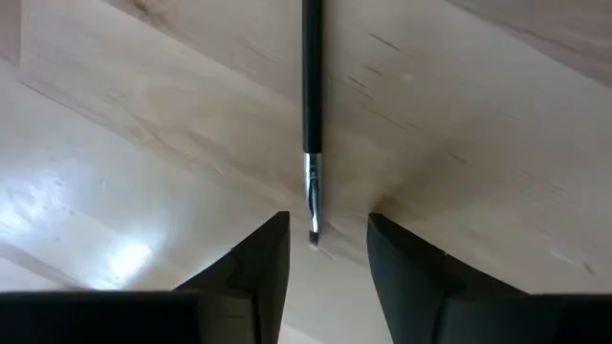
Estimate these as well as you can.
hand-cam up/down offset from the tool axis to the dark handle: 4.6 centimetres up.
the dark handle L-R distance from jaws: 1.0 centimetres to the left.
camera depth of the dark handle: 9.6 centimetres.
